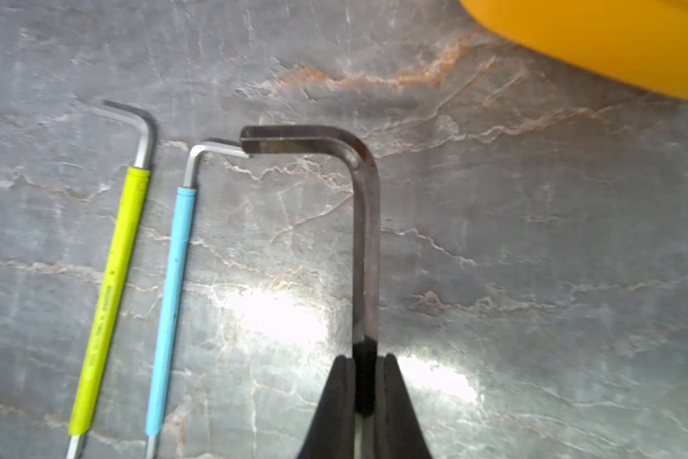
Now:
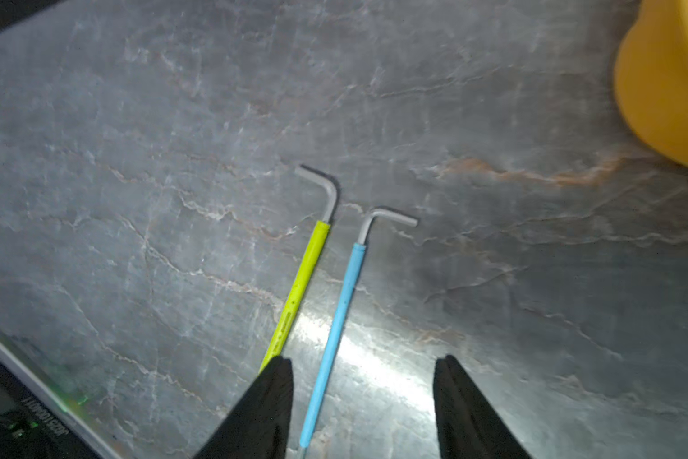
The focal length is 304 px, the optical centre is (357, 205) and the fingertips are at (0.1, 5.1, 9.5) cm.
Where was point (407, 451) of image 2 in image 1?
[271, 410]
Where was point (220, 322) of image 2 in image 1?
[32, 315]
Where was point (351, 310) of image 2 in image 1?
[189, 269]
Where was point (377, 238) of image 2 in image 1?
[209, 178]
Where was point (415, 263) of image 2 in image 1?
[256, 200]
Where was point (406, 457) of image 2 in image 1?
[270, 417]
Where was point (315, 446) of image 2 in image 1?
[169, 431]
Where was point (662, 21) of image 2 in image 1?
out of view
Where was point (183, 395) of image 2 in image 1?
out of view
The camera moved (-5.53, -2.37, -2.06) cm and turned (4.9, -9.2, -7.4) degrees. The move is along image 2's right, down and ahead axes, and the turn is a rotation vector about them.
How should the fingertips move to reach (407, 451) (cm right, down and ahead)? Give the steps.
Match in image 1: (271, 410)
Lens distortion: small
With the camera's turn undone = (271, 410) rotated by (-4.9, 9.2, 7.4) degrees = (291, 431)
Parallax in x = 291 - 407 = -116 px
Pixels from centre = 291 - 357 = -66 px
Depth = (focal length * move right - pixels from centre * move ahead) / parallax = (304 * (-5.53) - (-66) * (-2.06)) / (-116) = (-1681.12 - 135.96) / (-116) = -1817.08 / (-116) = 15.7 cm
Right of the camera ~ 2.6 cm
Down from the camera ~ 11.9 cm
From the fingertips = (right, down, depth) - fingertips = (2.6, 11.9, 15.7) - (0.1, 5.1, 9.5) = (2.5, 6.8, 6.2) cm
Would closing now pinch that exact spot? no
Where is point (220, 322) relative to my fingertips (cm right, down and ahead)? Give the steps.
Match in image 1: (32, 315)
Lens distortion: small
With the camera's turn undone = (32, 315) rotated by (-4.9, 9.2, 7.4) degrees = (104, 292)
Parallax in x = 104 - 220 = -116 px
Pixels from centre = 104 - 357 = -253 px
Depth = (focal length * move right - pixels from centre * move ahead) / parallax = (304 * (-5.53) - (-253) * (-2.06)) / (-116) = (-1681.12 - 521.18) / (-116) = -2202.3 / (-116) = 19.0 cm
Right of the camera ~ -8.6 cm
Down from the camera ~ 6.8 cm
From the fingertips = (right, down, depth) - fingertips = (-8.6, 6.8, 19.0) - (0.1, 5.1, 9.5) = (-8.7, 1.7, 9.5) cm
Would closing now pinch that exact spot? no
